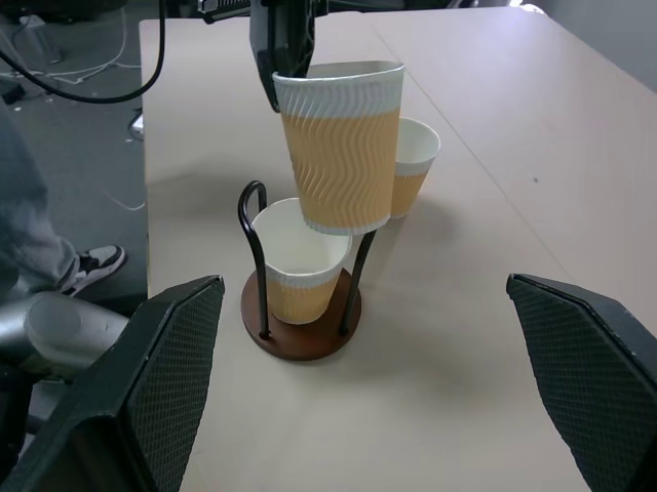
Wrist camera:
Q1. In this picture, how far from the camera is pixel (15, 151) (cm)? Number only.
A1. 78.9

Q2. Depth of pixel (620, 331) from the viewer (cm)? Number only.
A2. 6.8

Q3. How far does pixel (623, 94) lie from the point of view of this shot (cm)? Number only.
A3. 67.2

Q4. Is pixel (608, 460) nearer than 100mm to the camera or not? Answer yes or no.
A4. yes

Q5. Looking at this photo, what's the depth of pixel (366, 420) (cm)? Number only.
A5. 30.2

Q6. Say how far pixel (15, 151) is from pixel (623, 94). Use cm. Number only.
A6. 111.9

